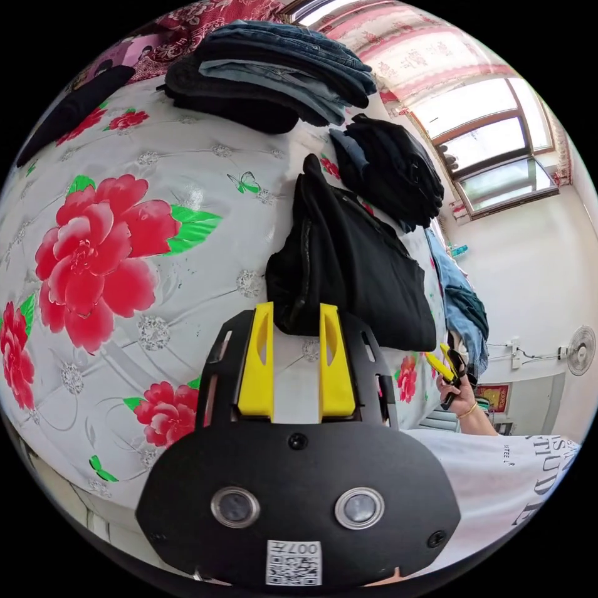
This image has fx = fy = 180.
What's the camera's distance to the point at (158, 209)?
Around 164 mm
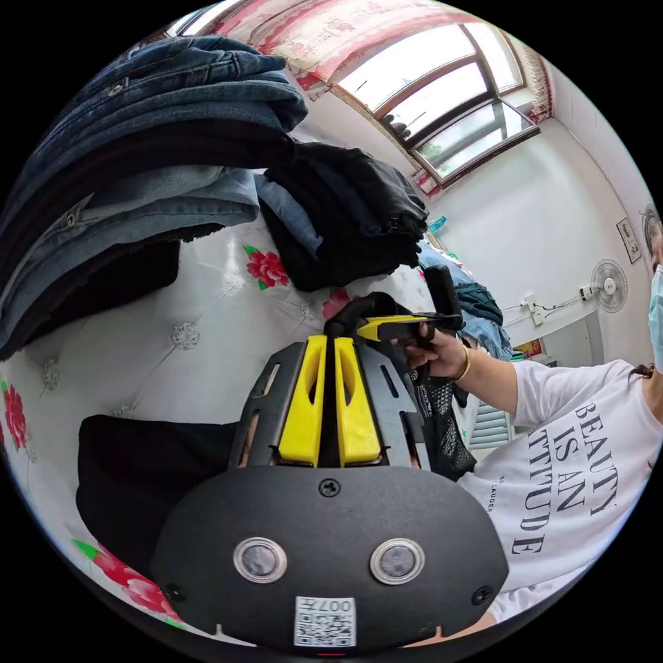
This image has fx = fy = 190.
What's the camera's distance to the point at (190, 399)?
Around 182 mm
